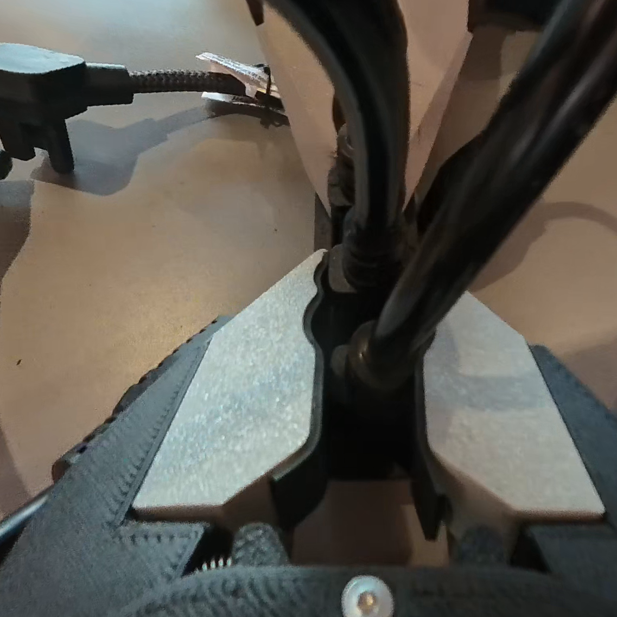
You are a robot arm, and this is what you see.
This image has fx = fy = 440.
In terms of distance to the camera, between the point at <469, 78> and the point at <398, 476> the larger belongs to the point at <469, 78>.
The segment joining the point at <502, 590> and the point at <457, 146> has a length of 198 mm.
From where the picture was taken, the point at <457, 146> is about 204 mm away.
